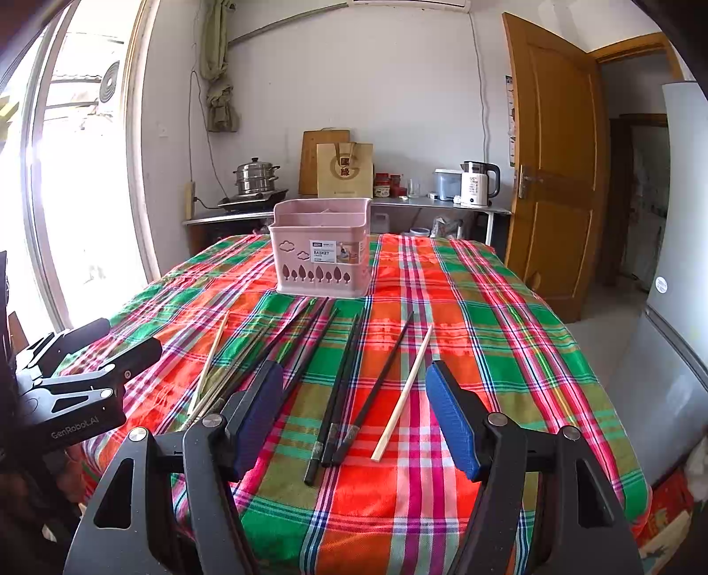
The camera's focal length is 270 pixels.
- Any idea how wide the pink utensil basket seen at (x=322, y=254) is? Reply in plain English.
- Looks like 148 mm.
- quick check: the wooden chopstick seen at (x=404, y=391) or the pink utensil basket seen at (x=322, y=254) closer to cam? Reply in plain English.
- It looks like the wooden chopstick is nearer.
- I'd like to know the distance between the black chopsticks seen at (x=340, y=389) and the wooden chopstick seen at (x=404, y=391). Reply in plain English.
- The distance is about 60 mm.
